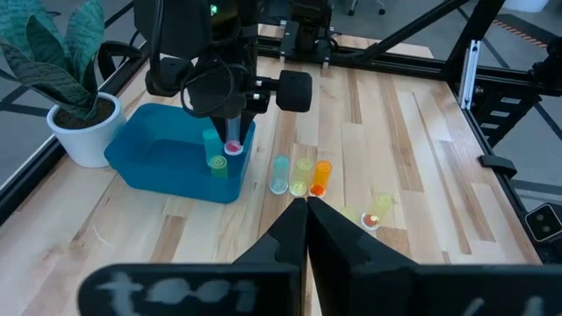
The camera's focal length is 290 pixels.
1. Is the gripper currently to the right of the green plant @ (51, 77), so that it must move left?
Yes
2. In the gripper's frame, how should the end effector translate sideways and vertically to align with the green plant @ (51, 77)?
Left 26.7cm and up 3.6cm
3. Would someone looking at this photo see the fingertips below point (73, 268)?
No
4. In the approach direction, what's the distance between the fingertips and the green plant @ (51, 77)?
22.6cm
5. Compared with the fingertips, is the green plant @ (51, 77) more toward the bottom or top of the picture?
Top
